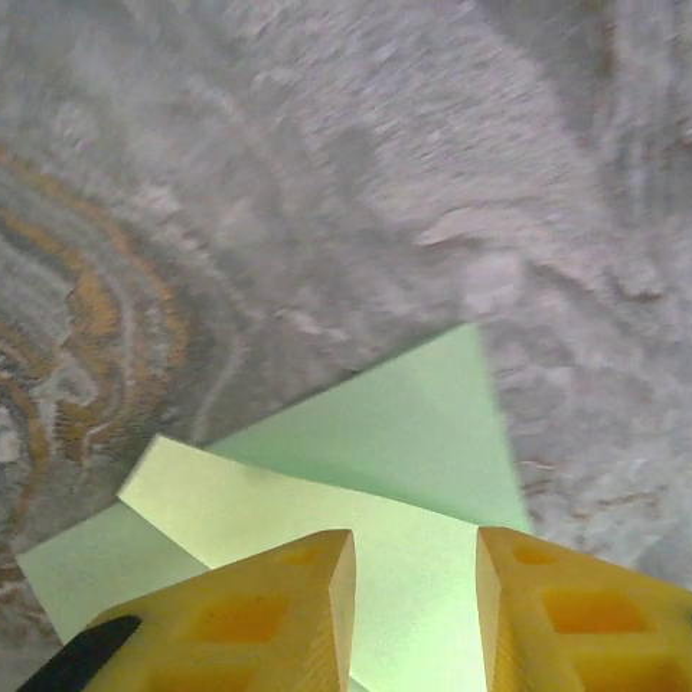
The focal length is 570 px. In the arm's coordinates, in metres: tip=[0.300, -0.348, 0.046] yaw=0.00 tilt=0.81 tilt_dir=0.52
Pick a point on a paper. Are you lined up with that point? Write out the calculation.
Paper: pixel (413, 431)
Spot straight below the gripper: (315, 511)
Gap right in the picture ≈ 0.026 m
Gap up in the picture ≈ 0.013 m
Picture right, in the arm's axes = (cos(yaw), sin(yaw)) = (cos(0.00), sin(0.00)) = (1.000, 0.000)
Picture up, in the arm's axes = (-sin(yaw), cos(yaw)) = (0.000, 1.000)
Move = gap right × picture right + gap up × picture up = 0.026 × (1.000, 0.000) + 0.013 × (0.000, 1.000) = (0.026, 0.013) m
New position = tip + move = (0.300, -0.348) + (0.026, 0.013) = (0.326, -0.335) m
Length of the move = √(0.026² + 0.013²) = 0.029 m
Lined up (within 0.02 m)? 0.029 ≥ 0.02, so no
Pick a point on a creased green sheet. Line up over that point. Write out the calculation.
Creased green sheet: pixel (227, 511)
Spot straight below the gripper: (315, 511)
Gap right in the picture ≈ -0.019 m
Gap up in the picture ≈ 0.005 m
Picture right, in the arm's axes = (cos(yaw), sin(yaw)) = (cos(0.00), sin(0.00)) = (1.000, 0.000)
Picture up, in the arm's axes = (-sin(yaw), cos(yaw)) = (0.000, 1.000)
Move = gap right × picture right + gap up × picture up = -0.019 × (1.000, 0.000) + 0.005 × (0.000, 1.000) = (-0.019, 0.005) m
New position = tip + move = (0.300, -0.348) + (-0.019, 0.005) = (0.281, -0.343) m
Length of the move = √((-0.019)² + 0.005²) = 0.01965 m
Lined up already (within 0.02 m)? 0.01965 < 0.02, so yes
